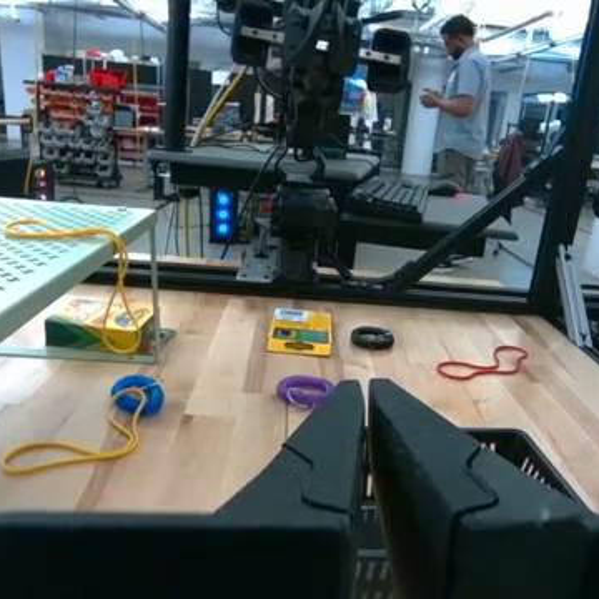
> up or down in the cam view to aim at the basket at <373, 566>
down
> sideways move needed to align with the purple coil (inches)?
left 1.0 in
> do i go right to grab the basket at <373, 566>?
yes
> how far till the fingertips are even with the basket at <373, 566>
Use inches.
4.3 in
